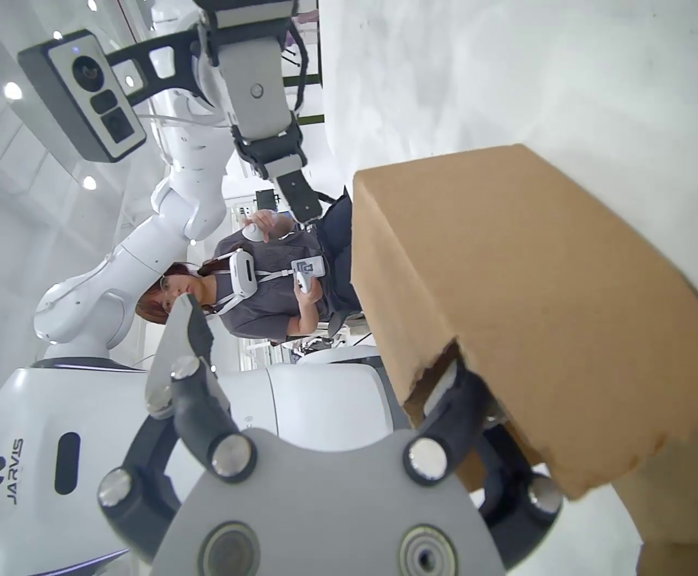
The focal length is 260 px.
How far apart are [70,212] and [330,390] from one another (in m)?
5.62

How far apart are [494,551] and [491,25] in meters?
0.18

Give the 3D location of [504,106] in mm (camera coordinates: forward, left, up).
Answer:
(114, -78, 81)

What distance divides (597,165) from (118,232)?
627.0 centimetres

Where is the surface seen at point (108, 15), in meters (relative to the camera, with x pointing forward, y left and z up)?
(4.237, 4.316, 5.020)

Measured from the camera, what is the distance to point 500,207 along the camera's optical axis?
8.8 cm

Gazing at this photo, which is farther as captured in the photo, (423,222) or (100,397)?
(100,397)

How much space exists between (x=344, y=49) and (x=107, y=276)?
1.680 feet

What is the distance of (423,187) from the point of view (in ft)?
0.32

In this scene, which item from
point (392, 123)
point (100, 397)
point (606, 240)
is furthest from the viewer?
point (100, 397)

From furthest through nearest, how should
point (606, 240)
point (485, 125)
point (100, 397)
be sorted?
point (100, 397) → point (485, 125) → point (606, 240)

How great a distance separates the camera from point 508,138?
0.382 ft

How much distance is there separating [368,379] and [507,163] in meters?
0.43

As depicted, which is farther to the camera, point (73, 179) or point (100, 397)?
point (73, 179)

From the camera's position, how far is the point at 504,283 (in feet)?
0.24

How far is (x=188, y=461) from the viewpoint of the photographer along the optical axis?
0.35m

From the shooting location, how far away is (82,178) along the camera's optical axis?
411.0 centimetres

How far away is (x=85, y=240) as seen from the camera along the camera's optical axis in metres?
4.06

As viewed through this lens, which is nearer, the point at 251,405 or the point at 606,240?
the point at 606,240

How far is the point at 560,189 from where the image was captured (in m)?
0.09

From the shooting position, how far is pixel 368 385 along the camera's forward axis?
1.517 ft

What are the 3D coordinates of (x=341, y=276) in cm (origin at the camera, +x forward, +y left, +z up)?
(83.9, -1.0, 1.0)

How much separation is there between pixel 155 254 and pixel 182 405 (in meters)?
0.52
